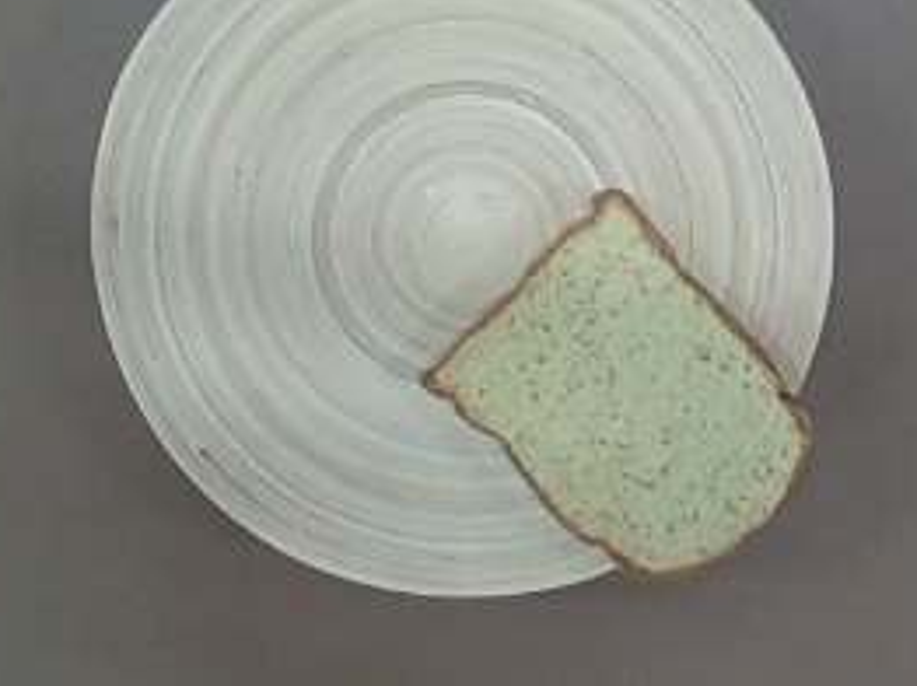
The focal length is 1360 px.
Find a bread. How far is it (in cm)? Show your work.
Pixel: (617, 383)
Edge pixels: (522, 285), (759, 523)
Size in the image = √((759 - 522)² + (523 - 285)²) = 336 px
Physical size ≈ 13.8 cm
Depth = focal length × physical size / size in the image = 1360 × 13.8 / 336 = 55.9 cm
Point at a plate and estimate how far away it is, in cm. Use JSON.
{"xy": [362, 120], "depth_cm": 55.9}
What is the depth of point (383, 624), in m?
0.631
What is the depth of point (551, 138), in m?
0.564
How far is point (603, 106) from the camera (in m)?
0.556
